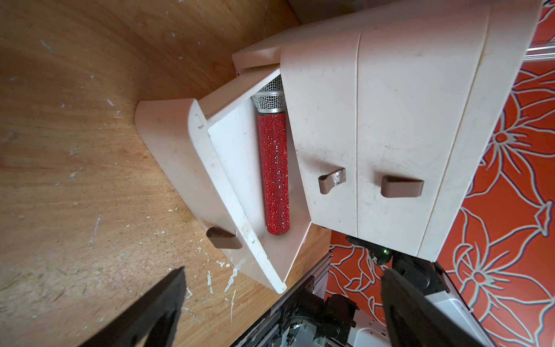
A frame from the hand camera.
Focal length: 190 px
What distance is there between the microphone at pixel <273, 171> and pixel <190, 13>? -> 7.4 inches
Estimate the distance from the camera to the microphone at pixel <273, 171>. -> 11.1 inches
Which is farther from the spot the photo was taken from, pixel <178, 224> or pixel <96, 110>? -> pixel <178, 224>
